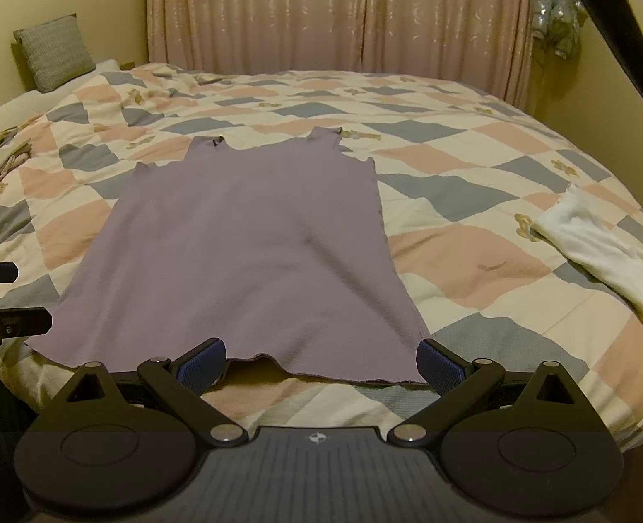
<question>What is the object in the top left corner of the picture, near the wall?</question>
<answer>It is a grey cushion or pillow.</answer>
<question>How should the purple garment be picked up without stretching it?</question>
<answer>Grip it gently by a folded section or both shoulders and lift slowly without tugging on one edge.</answer>
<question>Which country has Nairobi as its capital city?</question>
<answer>Nairobi is the capital of Kenya.</answer>
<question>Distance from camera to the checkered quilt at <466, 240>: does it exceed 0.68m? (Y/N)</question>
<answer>N</answer>
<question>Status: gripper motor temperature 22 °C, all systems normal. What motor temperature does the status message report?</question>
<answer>22 °C</answer>
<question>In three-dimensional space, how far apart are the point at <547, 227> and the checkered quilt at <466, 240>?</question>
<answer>0.134m</answer>
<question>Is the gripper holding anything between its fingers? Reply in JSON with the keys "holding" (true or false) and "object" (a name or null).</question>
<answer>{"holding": false, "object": null}</answer>
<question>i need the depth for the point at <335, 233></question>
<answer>0.298m</answer>
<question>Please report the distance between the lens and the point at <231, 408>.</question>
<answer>0.184m</answer>
